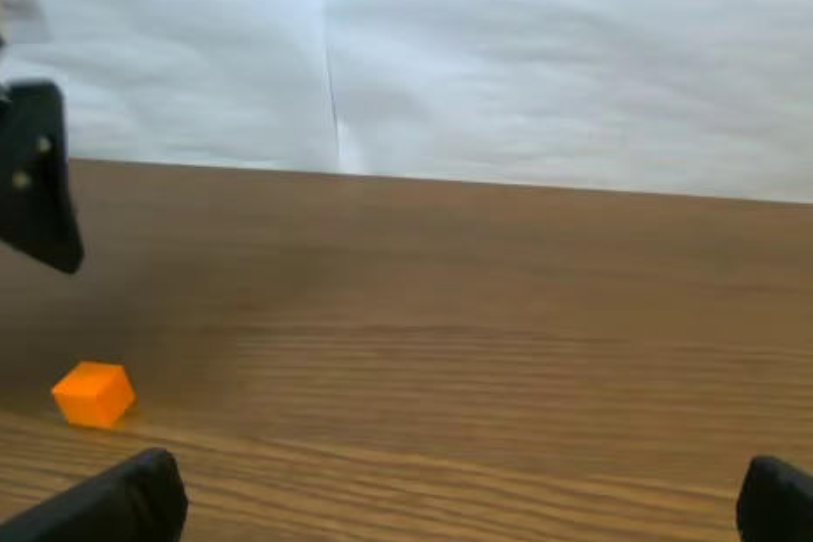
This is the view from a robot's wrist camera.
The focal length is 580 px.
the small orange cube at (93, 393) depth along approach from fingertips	18 centimetres
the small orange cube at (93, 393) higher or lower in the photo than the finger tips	Higher
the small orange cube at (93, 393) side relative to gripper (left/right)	Left
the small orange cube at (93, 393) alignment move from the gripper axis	21 centimetres to the left and 12 centimetres down
